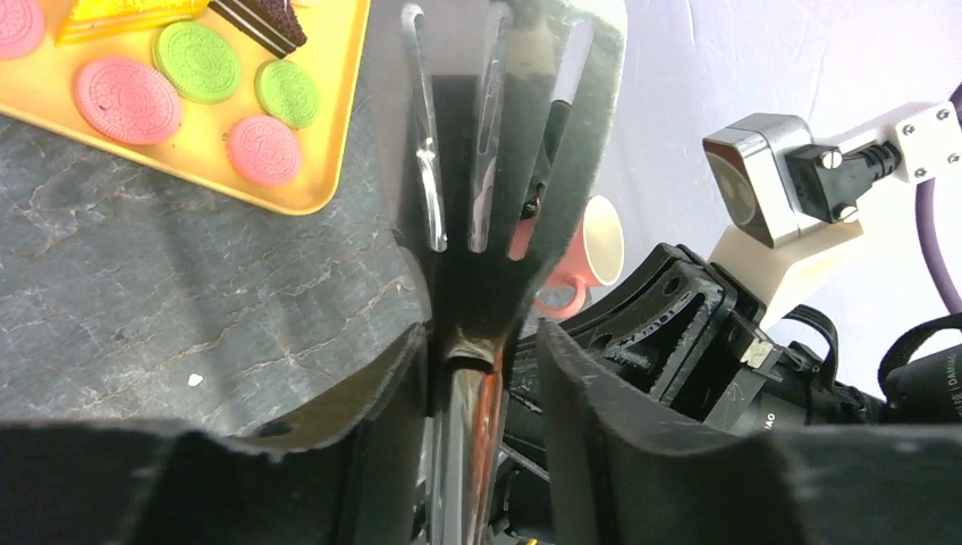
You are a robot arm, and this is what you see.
**Question:** Which is nearer the gripper, the pink macaron at x=125, y=97 or the pink mug at x=592, y=261?
**Answer:** The pink macaron

**Question:** Say the depth of the yellow tray at x=188, y=156.
**Answer:** 27.3 cm

**Question:** Should the TCP slide left or right to align with the yellow tray at x=188, y=156?
**Answer:** Left

